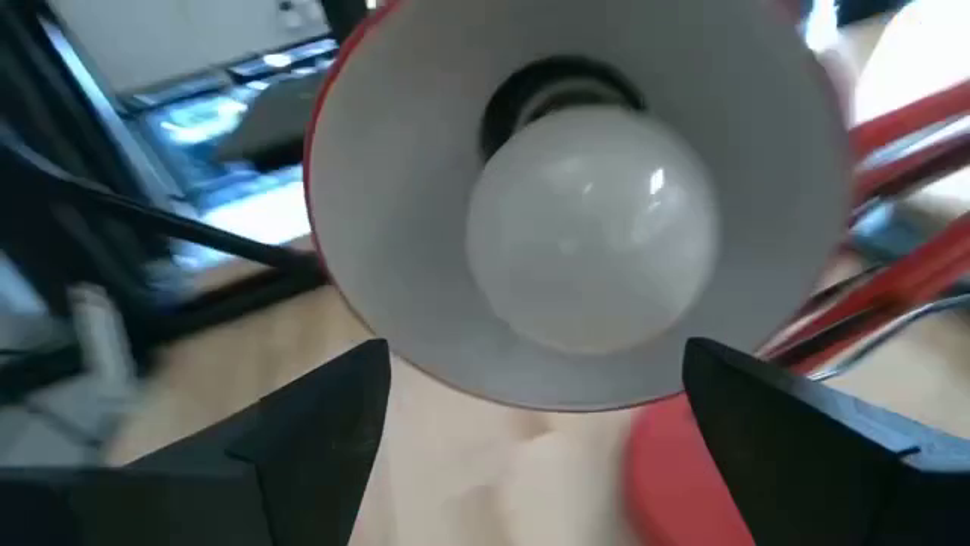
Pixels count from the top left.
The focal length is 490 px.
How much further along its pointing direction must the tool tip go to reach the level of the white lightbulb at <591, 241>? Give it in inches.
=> 0.3 inches
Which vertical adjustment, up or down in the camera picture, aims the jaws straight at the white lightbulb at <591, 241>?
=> Up
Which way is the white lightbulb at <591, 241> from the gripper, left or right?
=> Right
